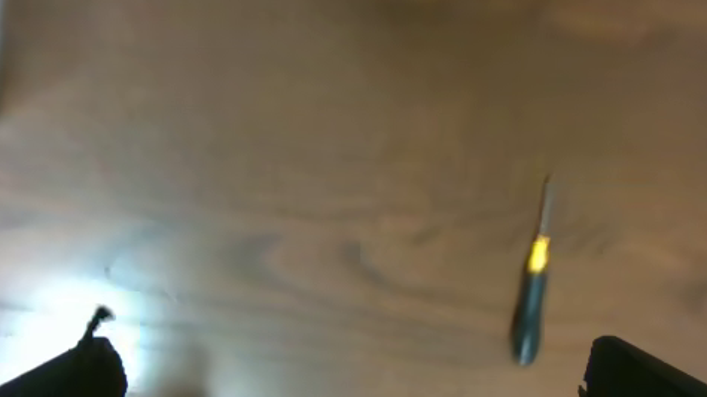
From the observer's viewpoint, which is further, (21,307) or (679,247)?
(679,247)

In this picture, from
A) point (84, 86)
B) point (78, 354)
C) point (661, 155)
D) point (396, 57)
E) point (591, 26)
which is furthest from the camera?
point (661, 155)

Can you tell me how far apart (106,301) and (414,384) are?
235mm

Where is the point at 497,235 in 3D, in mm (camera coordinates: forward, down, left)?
(378, 29, -113)

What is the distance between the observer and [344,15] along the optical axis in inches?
13.29

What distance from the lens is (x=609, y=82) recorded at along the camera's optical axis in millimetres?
384

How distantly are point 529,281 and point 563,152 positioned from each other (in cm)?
10.6

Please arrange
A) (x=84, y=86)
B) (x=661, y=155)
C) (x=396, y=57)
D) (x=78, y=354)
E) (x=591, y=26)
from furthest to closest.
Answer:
(x=661, y=155)
(x=591, y=26)
(x=396, y=57)
(x=84, y=86)
(x=78, y=354)

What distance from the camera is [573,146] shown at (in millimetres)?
384

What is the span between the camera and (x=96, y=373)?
8.5cm

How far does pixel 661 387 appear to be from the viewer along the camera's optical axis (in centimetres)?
7.5

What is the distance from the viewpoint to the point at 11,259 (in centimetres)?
31.1

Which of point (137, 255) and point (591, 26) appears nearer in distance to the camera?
point (137, 255)

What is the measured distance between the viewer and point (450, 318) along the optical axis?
0.378 metres

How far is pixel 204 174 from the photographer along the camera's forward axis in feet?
1.083

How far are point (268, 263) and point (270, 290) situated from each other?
2.0 centimetres

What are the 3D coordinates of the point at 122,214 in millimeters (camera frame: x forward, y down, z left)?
(322, 11, 155)

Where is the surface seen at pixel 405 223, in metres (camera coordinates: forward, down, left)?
(0.362, 0.019, -0.039)

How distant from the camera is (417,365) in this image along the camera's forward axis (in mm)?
376

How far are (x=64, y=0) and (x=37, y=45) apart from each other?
0.108 feet

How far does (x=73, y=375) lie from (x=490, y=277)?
341 millimetres

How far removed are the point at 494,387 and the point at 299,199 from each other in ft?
0.727

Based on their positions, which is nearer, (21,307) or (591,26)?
(21,307)
